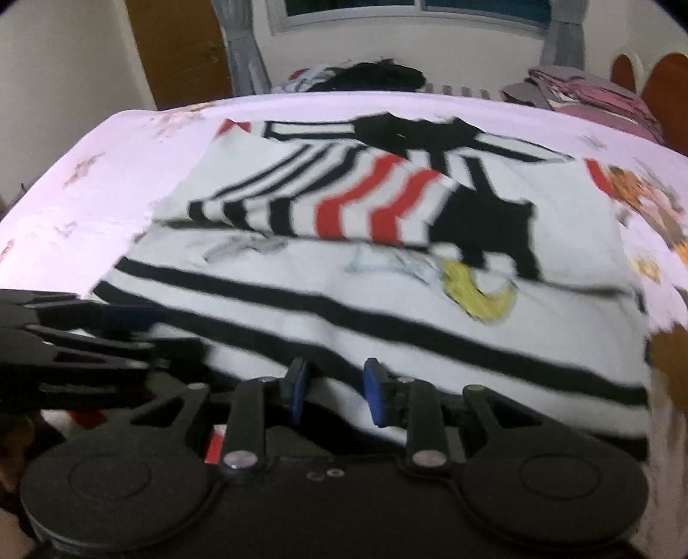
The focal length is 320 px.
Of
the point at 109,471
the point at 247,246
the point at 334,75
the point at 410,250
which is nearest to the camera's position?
the point at 109,471

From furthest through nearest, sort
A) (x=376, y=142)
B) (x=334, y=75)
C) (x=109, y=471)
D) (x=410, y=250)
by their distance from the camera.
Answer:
(x=334, y=75), (x=376, y=142), (x=410, y=250), (x=109, y=471)

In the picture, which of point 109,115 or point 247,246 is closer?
point 247,246

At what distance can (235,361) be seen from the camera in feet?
0.56

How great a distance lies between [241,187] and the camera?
280 millimetres

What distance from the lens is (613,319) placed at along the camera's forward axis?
150 millimetres

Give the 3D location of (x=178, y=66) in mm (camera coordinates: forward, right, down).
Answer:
(1647, -1139, -1631)

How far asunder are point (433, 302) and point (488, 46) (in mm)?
1830

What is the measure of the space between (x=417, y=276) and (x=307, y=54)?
1940mm

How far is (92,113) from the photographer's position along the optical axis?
150.8 centimetres

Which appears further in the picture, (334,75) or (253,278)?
(334,75)

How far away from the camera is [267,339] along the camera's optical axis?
7.06 inches

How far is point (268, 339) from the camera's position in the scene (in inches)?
7.06

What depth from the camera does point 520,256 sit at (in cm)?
18.6

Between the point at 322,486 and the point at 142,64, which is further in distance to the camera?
the point at 142,64

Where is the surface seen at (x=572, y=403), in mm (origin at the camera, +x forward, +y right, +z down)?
(129, 123, 58)

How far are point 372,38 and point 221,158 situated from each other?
1.66 meters

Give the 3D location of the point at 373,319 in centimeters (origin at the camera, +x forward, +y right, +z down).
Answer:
(18.2, 2.0, 1.4)

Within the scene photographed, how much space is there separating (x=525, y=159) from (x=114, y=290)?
428mm

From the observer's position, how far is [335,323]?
18.2 cm

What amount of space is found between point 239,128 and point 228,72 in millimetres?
1879

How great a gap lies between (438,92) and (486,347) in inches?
62.34

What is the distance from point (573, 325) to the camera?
15.6 cm
